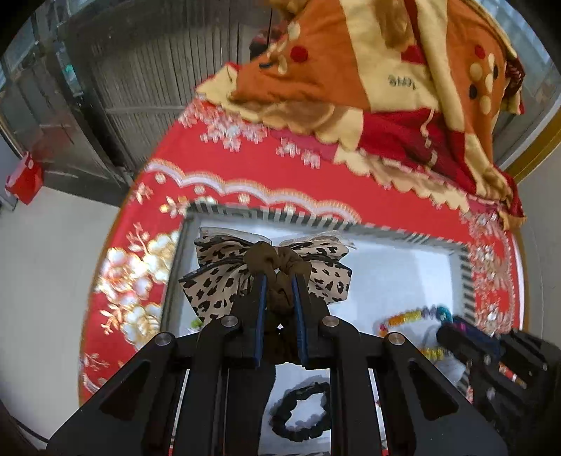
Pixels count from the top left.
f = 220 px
closer to camera (the spot at pixel (151,89) vs the spot at pixel (123,323)) ... the spot at pixel (123,323)
closer to camera (the spot at pixel (253,126) vs the spot at pixel (212,183)) ... the spot at pixel (212,183)
camera range to the spot at pixel (220,75) ... 29 centimetres
